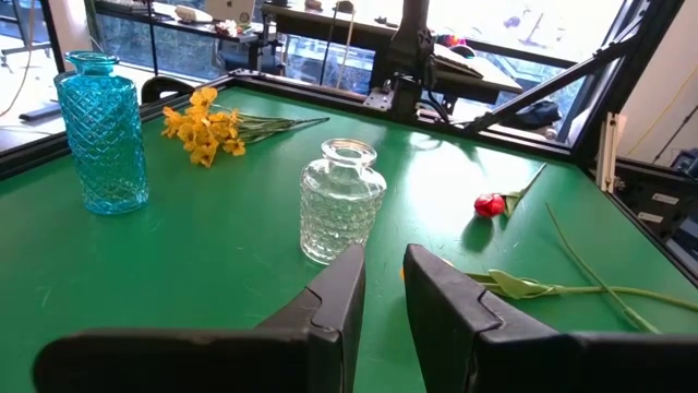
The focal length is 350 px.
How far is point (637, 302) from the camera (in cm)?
35.0
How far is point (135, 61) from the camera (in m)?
3.39
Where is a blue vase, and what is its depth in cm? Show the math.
Pixel: (98, 99)
Edges: (87, 52), (124, 212)
Span in pixels = sqrt((124 - 87)^2 + (212 - 52)^2) = 164 px
Actual span ≈ 14.1 cm
Distance = focal length * actual span / span in pixels = 350 * 14.1 / 164 = 30.1 cm
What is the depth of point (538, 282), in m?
0.35
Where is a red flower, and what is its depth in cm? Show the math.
Pixel: (491, 205)
Edges: (474, 205), (505, 205)
Span in pixels = 505 - 474 = 31 px
Actual span ≈ 3.9 cm
Distance = focal length * actual span / span in pixels = 350 * 3.9 / 31 = 44.0 cm
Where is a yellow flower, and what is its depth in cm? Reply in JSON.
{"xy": [233, 146], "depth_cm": 49.0}
